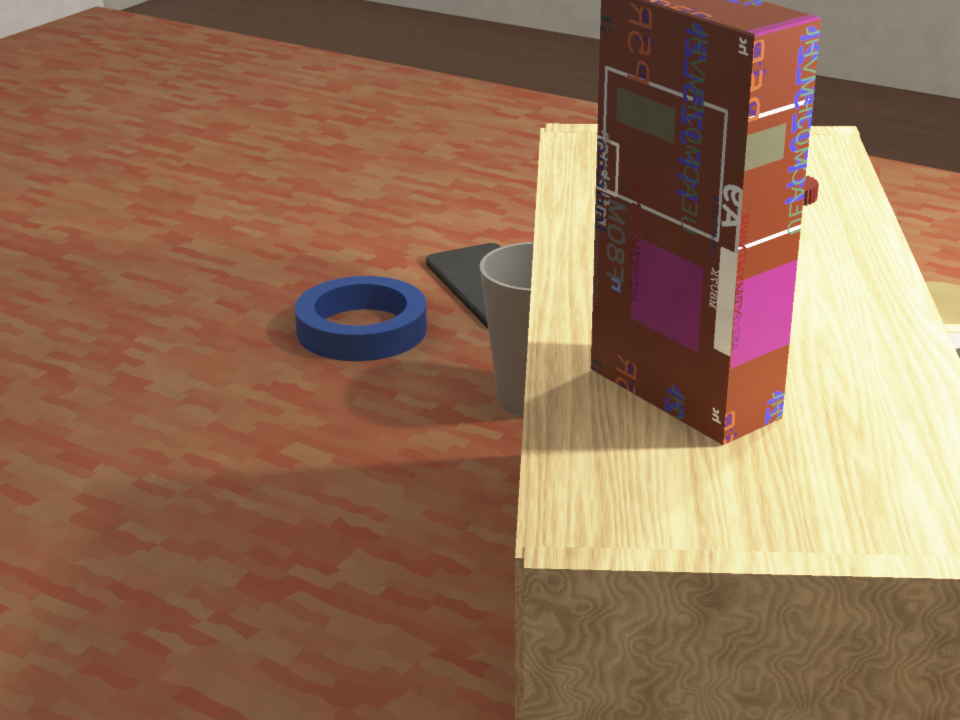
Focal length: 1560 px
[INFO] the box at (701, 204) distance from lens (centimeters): 62
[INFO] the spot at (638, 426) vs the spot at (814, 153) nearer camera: spot at (638, 426)
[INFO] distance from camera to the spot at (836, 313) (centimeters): 76
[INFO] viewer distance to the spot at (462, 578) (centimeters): 99
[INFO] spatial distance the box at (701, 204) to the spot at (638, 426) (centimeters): 10
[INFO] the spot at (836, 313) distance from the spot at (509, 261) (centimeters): 44
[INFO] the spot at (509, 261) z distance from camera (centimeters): 117
